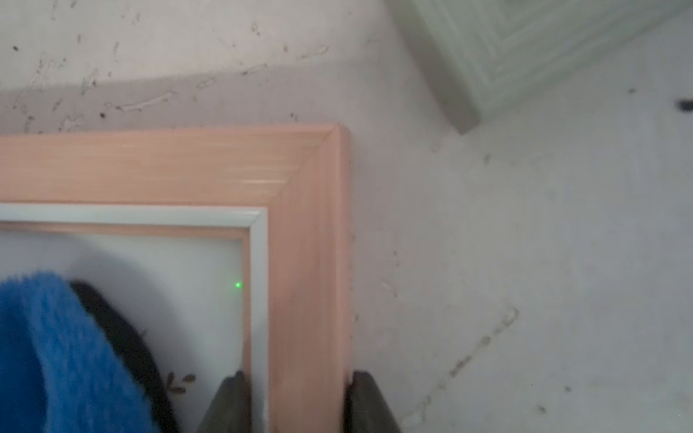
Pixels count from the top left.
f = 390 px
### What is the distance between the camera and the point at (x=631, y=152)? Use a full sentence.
In this image, the depth of the point at (x=631, y=152) is roughly 9.4 centimetres.

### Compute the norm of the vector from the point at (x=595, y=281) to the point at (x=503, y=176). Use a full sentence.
Going straight from the point at (x=595, y=281) to the point at (x=503, y=176) covers 2.9 centimetres.

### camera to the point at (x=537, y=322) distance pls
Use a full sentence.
The point at (x=537, y=322) sits 10.0 centimetres from the camera.

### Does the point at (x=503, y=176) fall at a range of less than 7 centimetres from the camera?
no

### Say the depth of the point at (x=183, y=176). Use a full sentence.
Judging by eye, the point at (x=183, y=176) is 8.7 centimetres from the camera.

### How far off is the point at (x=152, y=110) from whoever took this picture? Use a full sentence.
Judging by eye, the point at (x=152, y=110) is 10.6 centimetres from the camera.

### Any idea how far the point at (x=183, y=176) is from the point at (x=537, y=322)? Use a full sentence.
The point at (x=183, y=176) and the point at (x=537, y=322) are 8.8 centimetres apart.

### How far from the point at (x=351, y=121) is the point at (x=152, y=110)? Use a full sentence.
Taking depth into account, the point at (x=152, y=110) and the point at (x=351, y=121) are 5.8 centimetres apart.

